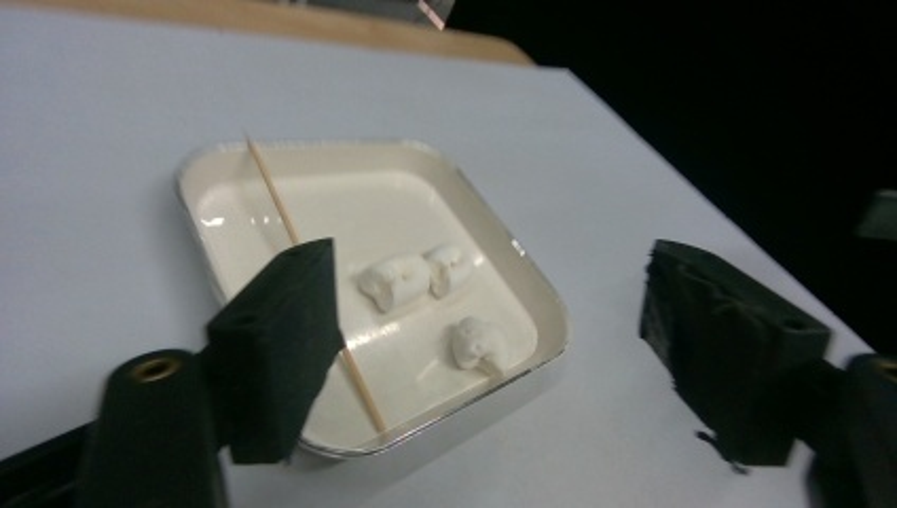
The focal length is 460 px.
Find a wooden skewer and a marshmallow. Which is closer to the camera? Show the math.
Wooden skewer: at (356, 375), depth ≈ 17.9 cm
Marshmallow: at (394, 280), depth ≈ 20.1 cm
Depths: 17.9 < 20.1
Answer: wooden skewer
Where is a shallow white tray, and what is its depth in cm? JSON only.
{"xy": [381, 195], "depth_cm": 25.8}
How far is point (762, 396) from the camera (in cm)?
6.9
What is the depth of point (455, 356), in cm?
20.4
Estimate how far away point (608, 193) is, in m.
0.384
